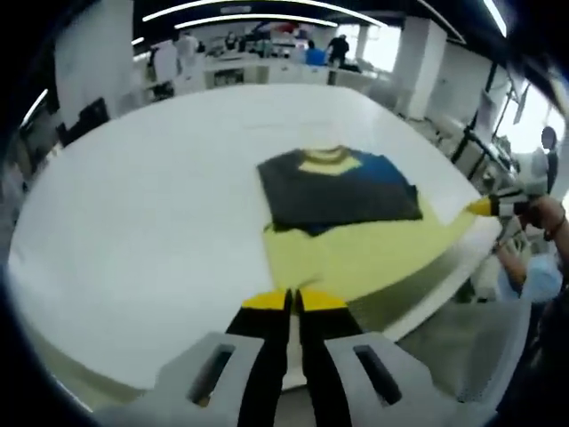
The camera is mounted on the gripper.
Relative to the camera, the white desk at (x=142, y=205) is deeper than the spot at pixel (x=156, y=291) by 94 mm.
Ranking the spot at pixel (x=220, y=227) and the spot at pixel (x=431, y=155) by depth, the farther comes out as the spot at pixel (x=431, y=155).
Subtracting the depth of the spot at pixel (x=372, y=326) from that of the spot at pixel (x=153, y=197) gives 113 mm.
Of the spot at pixel (x=300, y=82) and the spot at pixel (x=169, y=243), the camera is farther from the spot at pixel (x=300, y=82).
The distance from the white desk at (x=142, y=205) to the spot at pixel (x=156, y=291) is 190 mm.
